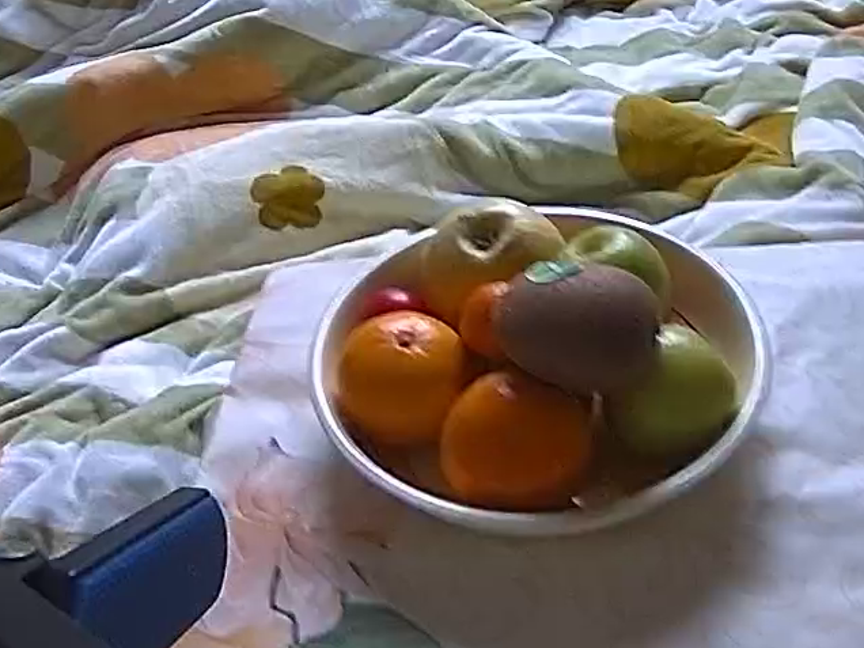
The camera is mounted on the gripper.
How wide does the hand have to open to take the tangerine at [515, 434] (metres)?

0.056

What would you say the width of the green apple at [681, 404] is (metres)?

0.051

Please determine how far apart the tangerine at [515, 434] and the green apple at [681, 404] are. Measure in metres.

0.068

